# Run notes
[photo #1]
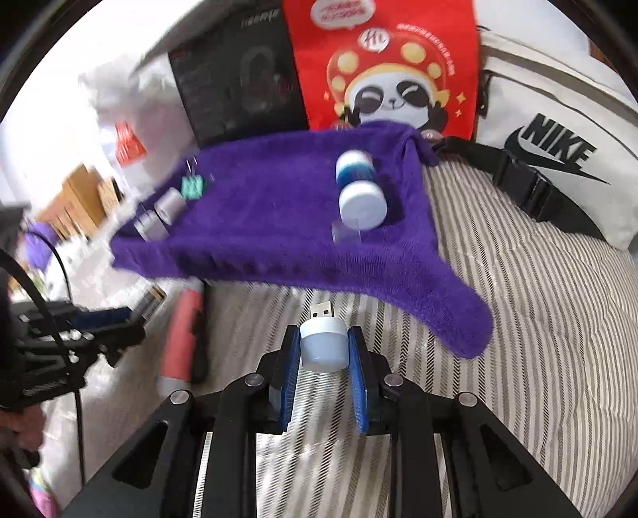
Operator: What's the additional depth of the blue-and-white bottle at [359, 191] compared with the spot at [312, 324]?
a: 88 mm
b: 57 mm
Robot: b
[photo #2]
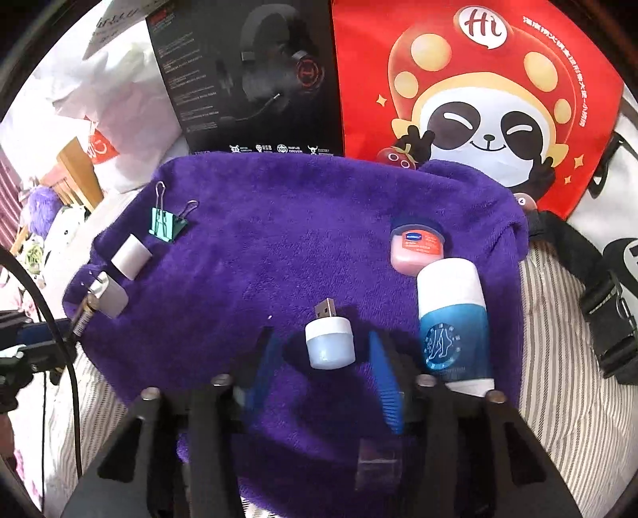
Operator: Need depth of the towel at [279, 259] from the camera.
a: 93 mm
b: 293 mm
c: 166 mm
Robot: c
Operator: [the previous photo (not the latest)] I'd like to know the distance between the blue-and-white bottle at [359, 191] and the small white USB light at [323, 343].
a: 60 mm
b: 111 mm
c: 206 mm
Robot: b
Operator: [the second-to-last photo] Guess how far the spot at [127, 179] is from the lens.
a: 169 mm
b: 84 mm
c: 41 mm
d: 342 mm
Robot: d
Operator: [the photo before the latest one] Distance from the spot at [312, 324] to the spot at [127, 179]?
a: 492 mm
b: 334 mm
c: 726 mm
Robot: a
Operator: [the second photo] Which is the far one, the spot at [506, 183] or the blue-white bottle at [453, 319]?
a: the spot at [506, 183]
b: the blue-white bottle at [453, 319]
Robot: a
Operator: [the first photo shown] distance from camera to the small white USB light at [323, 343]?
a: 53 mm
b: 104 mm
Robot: b
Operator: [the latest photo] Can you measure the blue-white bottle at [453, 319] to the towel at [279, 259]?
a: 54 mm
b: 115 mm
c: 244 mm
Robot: b
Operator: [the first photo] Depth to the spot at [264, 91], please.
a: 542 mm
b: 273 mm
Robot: b
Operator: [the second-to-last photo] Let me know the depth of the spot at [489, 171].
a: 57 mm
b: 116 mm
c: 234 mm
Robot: c
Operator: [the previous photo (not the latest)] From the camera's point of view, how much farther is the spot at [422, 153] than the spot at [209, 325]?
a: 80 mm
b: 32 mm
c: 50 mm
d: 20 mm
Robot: a
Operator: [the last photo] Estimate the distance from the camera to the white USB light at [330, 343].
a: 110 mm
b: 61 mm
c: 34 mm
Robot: a
